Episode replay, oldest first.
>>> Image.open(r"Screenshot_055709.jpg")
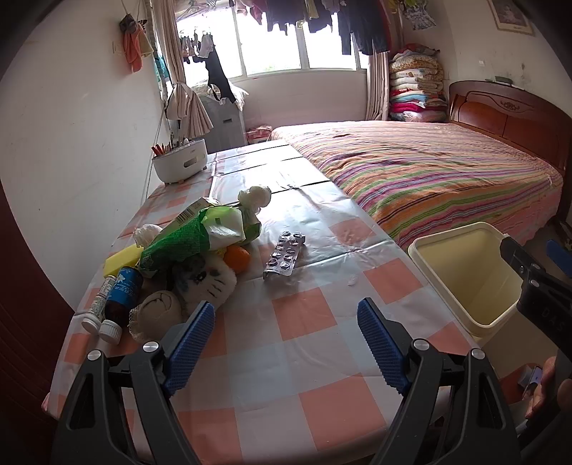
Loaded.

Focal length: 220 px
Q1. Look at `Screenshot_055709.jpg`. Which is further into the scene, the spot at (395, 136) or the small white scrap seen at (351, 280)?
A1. The spot at (395, 136) is further.

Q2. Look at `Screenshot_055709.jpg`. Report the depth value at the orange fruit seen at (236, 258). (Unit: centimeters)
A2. About 26.2 centimetres.

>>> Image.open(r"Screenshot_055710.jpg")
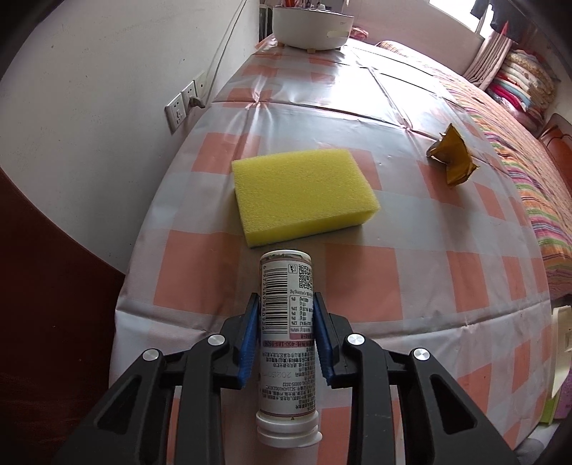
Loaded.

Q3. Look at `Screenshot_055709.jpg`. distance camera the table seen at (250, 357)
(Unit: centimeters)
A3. The depth is 18.6 centimetres.

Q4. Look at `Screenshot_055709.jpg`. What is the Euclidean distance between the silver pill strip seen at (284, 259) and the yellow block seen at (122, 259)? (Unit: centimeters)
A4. Estimated: 28.5 centimetres.

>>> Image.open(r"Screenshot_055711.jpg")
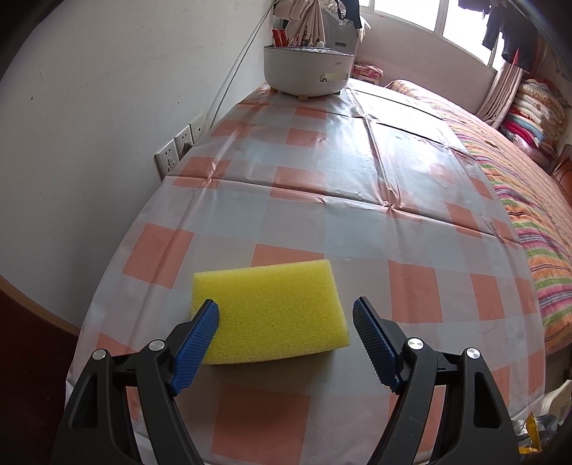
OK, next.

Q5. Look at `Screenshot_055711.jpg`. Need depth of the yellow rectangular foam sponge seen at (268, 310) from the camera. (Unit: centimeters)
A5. It's about 12.1 centimetres away.

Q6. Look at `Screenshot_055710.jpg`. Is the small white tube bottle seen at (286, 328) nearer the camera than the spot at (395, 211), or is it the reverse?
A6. That's the small white tube bottle seen at (286, 328).

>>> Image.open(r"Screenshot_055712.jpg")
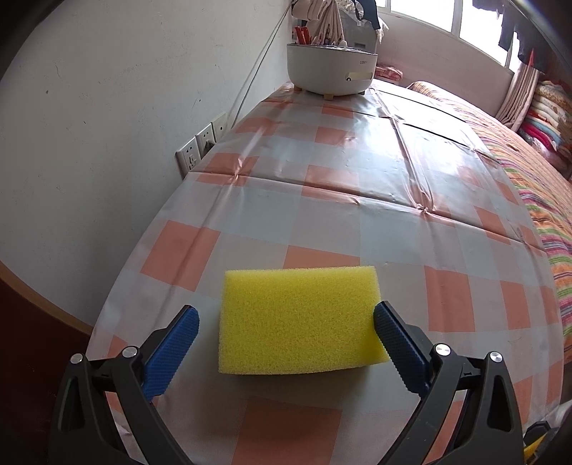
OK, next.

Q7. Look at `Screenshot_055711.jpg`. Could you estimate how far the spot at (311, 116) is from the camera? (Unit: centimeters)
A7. The spot at (311, 116) sits about 34.2 centimetres away.

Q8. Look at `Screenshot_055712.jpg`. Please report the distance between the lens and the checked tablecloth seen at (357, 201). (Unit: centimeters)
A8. That's 19.9 centimetres.

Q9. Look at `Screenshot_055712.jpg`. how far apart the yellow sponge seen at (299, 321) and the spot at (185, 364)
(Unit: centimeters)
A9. Approximately 8.1 centimetres.

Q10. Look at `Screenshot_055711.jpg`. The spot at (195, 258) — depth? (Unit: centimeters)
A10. Close to 16.8 centimetres.

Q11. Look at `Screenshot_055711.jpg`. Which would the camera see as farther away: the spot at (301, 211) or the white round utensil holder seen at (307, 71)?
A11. The white round utensil holder seen at (307, 71) is more distant.

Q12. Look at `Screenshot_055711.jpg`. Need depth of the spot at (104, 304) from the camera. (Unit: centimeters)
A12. Approximately 13.5 centimetres.

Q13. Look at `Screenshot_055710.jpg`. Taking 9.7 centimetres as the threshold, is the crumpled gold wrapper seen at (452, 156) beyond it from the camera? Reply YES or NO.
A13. YES

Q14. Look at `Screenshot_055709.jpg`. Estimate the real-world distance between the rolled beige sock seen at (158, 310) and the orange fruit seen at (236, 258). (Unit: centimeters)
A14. ~11.4 centimetres

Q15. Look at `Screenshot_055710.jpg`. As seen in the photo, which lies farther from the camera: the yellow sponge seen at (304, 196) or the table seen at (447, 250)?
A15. The table lies farther out.

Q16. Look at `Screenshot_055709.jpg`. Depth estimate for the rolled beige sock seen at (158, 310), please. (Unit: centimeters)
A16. The camera is 19.5 centimetres from the rolled beige sock seen at (158, 310).

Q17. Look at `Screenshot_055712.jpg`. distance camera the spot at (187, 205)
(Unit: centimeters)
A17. The depth is 19.4 centimetres.

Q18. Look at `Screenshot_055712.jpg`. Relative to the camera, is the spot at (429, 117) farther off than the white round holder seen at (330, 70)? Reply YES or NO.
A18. YES

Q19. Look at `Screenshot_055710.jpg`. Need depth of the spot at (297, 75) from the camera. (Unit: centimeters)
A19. Close to 28.0 centimetres.

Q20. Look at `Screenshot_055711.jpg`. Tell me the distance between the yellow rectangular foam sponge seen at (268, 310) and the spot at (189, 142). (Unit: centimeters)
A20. Estimated: 63.2 centimetres.

